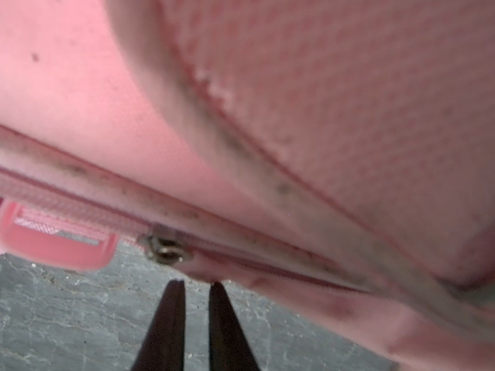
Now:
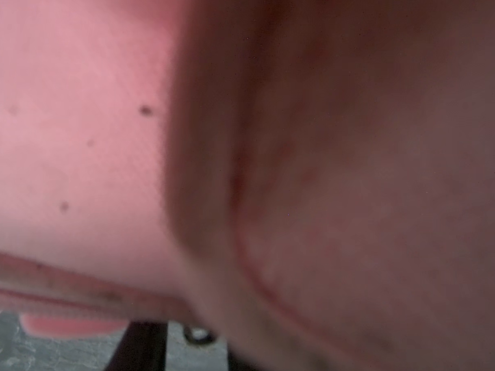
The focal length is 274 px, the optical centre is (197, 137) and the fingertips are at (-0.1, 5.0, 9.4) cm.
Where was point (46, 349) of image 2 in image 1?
[21, 307]
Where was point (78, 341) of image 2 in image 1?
[52, 298]
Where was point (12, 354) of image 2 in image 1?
out of view
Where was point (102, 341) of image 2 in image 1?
[76, 298]
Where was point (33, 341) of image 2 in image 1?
[9, 299]
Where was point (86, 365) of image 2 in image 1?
[60, 324]
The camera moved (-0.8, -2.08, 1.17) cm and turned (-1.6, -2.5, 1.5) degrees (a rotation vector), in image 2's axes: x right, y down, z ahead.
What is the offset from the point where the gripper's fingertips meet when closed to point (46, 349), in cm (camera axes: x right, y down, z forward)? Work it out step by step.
Same point in image 1: (21, 307)
Lens distortion: small
Corrected for the turn = (21, 307) rotated by (1.6, 2.5, -1.5) degrees = (44, 297)
Parallax in y = 297 − 349 = -52 px
Pixels from centre = 297 − 137 = 160 px
Depth = (focal length × move down − pixels from centre × move ahead) ÷ parallax = (274 × (-2.08) − 160 × 1.17) ÷ (-52) = (-569.92 − 187.2) ÷ (-52) = -757.12 ÷ (-52) = 14.6 cm
Right of the camera ≈ -8.0 cm
Down from the camera ≈ 10.6 cm
From the fingertips = (right, down, depth) − fingertips = (-8.0, 10.6, 14.6) − (-0.1, 5.0, 9.4) = (-7.9, 5.6, 5.2) cm
Would closing now pinch that exact spot? no
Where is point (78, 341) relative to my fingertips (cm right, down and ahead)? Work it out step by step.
Same point in image 1: (52, 298)
Lens distortion: small
Corrected for the turn = (52, 298) rotated by (1.6, 2.5, -1.5) degrees = (73, 288)
Parallax in y = 288 − 341 = -53 px
Pixels from centre = 288 − 137 = 151 px
Depth = (focal length × move down − pixels from centre × move ahead) ÷ parallax = (274 × (-2.08) − 151 × 1.17) ÷ (-53) = (-569.92 − 176.67) ÷ (-53) = -746.59 ÷ (-53) = 14.1 cm
Right of the camera ≈ -6.1 cm
Down from the camera ≈ 9.9 cm
From the fingertips = (right, down, depth) − fingertips = (-6.1, 9.9, 14.1) − (-0.1, 5.0, 9.4) = (-6.0, 4.9, 4.7) cm
Would closing now pinch that exact spot? no
